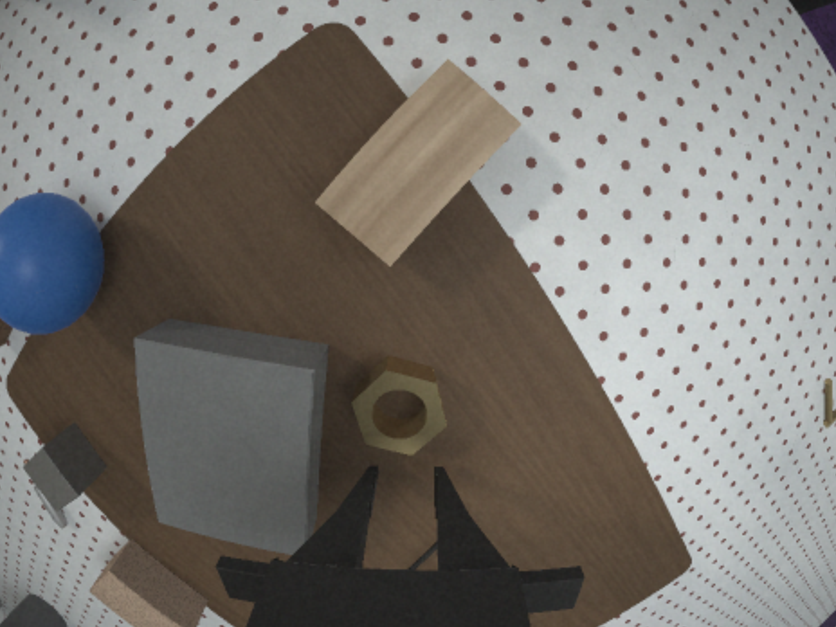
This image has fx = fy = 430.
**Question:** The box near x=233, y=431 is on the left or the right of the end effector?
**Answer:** left

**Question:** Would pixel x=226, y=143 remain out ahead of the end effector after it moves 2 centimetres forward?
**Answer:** no

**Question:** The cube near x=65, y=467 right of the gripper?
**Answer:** no

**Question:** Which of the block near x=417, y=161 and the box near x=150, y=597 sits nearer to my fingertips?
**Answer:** the block

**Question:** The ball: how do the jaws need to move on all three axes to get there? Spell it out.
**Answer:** left: twelve centimetres; up: ten centimetres; back: four centimetres

